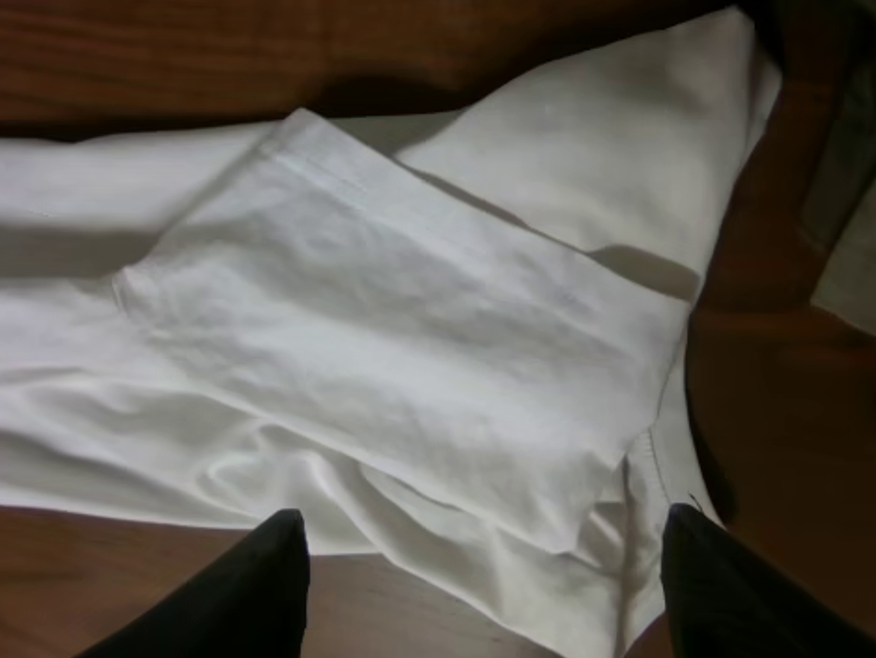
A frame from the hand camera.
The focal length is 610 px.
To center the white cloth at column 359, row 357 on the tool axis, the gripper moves 4.3cm left and 2.5cm down.
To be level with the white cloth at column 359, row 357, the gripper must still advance 11.7cm.
